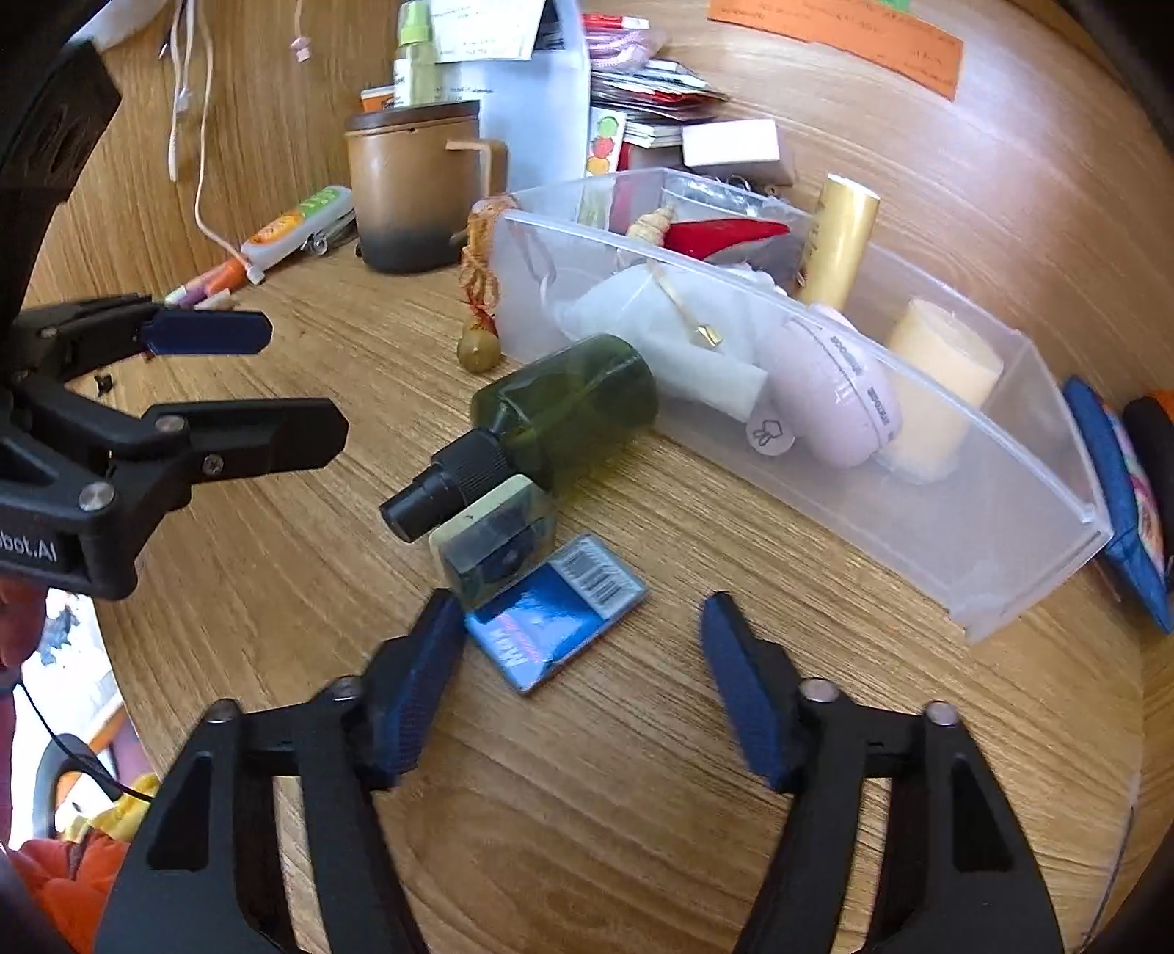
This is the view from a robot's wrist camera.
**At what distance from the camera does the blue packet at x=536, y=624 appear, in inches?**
Approximately 4.7 in

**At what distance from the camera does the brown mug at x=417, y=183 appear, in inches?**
Approximately 8.4 in

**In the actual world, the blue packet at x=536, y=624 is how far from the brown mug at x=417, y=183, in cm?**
Approximately 25.1 cm

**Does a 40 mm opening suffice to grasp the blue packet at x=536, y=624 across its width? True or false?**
True

